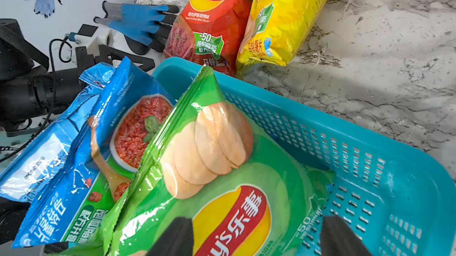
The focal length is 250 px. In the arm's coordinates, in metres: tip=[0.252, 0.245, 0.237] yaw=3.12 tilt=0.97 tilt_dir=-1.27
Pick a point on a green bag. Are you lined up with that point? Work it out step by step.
Green bag: at (217, 174)
Where the gripper would land if lowered vertically: (334, 223)
Gap right in the picture ≈ -0.051 m
Gap up in the picture ≈ 0.030 m
Picture right, in the arm's axes = (cos(yaw), sin(yaw)) = (cos(3.12), sin(3.12)) = (-1.000, 0.022)
Picture up, in the arm's axes = (-sin(yaw), cos(yaw)) = (-0.022, -1.000)
Move = gap right × picture right + gap up × picture up = -0.051 × (-1.000, 0.022) + 0.030 × (-0.022, -1.000) = (0.050, -0.031) m
New position = tip + move = (0.252, 0.245) + (0.050, -0.031) = (0.302, 0.214) m
Length of the move = √(0.050² + (-0.031)²) = 0.059 m
Lined up (within 0.02 m)? 0.059 ≥ 0.02, so no
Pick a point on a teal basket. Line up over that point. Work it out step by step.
Teal basket: at (394, 199)
Where the gripper would land if lowered vertically: (334, 223)
Gap right in the picture ≈ 0.065 m
Gap up in the picture ≈ 0.022 m
Picture right, in the arm's axes = (cos(yaw), sin(yaw)) = (cos(3.12), sin(3.12)) = (-1.000, 0.022)
Picture up, in the arm's axes = (-sin(yaw), cos(yaw)) = (-0.022, -1.000)
Move = gap right × picture right + gap up × picture up = 0.065 × (-1.000, 0.022) + 0.022 × (-0.022, -1.000) = (-0.065, -0.021) m
New position = tip + move = (0.252, 0.245) + (-0.065, -0.021) = (0.187, 0.224) m
Length of the move = √((-0.065)² + (-0.021)²) = 0.068 m
Lined up already (within 0.02 m)? 0.068 ≥ 0.02, so no
